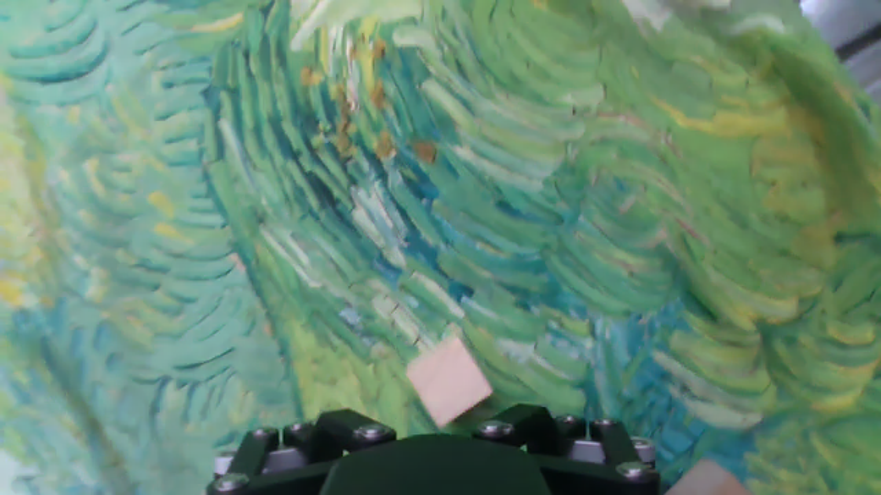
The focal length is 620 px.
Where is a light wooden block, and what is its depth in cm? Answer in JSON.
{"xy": [445, 373], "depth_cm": 28.8}
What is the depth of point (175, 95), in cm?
32.0
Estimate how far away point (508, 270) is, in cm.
32.1
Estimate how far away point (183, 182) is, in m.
0.318
